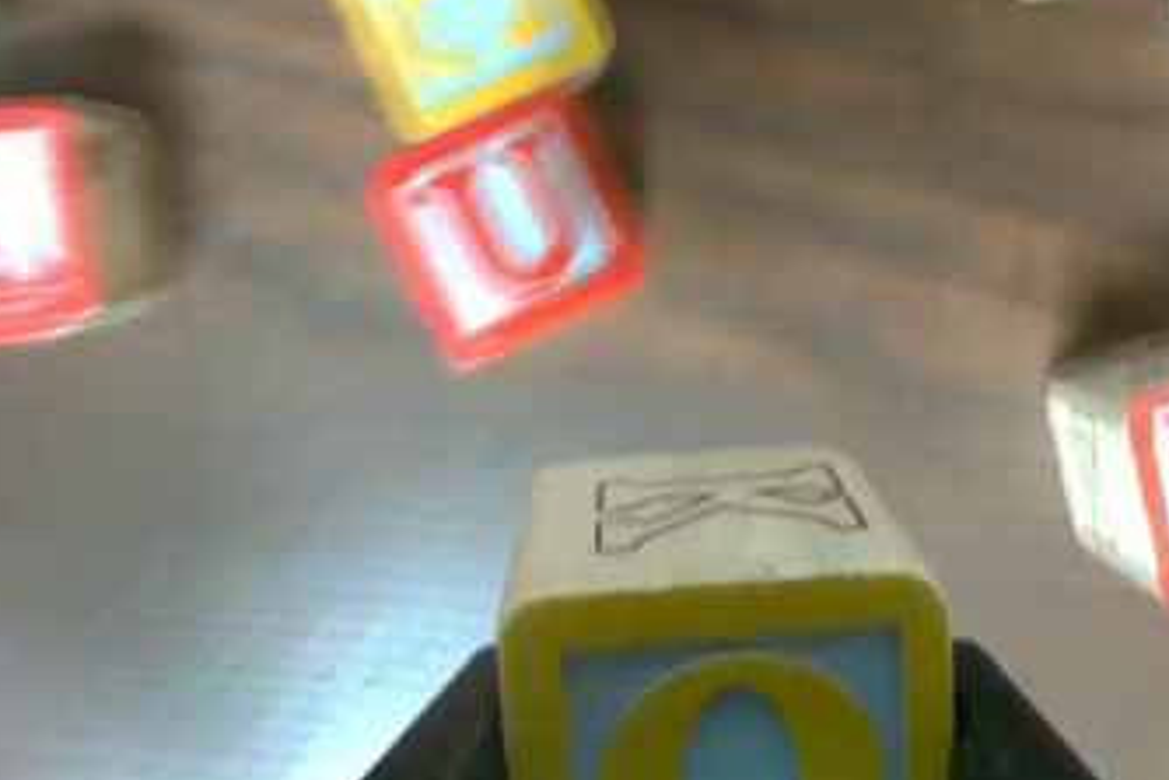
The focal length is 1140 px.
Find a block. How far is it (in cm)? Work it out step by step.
Pixel: (719, 617)
Edges: (505, 696), (950, 696)
Size in the image = 950 − 505 = 445 px
Real size ≈ 3.0 cm
Distance from the camera = focal length × real size / size in the image = 1140 × 3.0 / 445 = 7.7 cm
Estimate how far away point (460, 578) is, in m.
0.191
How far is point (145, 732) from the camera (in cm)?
18.7
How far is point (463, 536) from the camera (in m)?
0.190
